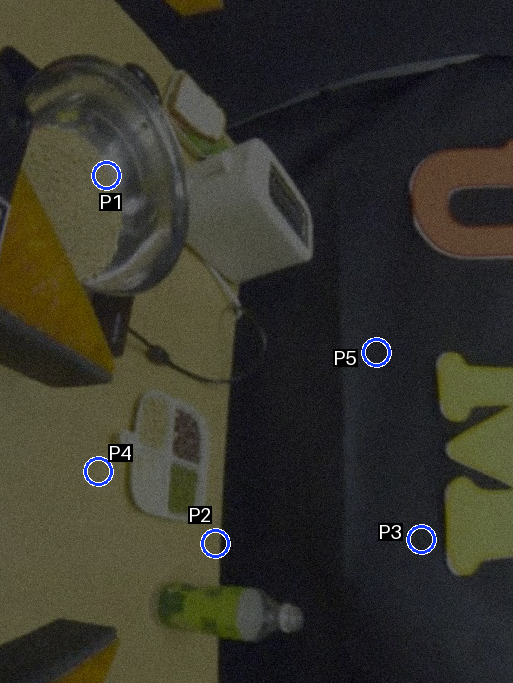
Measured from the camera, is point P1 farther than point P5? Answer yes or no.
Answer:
No
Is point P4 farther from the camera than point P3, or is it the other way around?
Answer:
Point P3
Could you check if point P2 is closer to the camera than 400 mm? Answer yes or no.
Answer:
No
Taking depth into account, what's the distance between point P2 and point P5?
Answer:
428 mm
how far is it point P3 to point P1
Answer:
692 mm
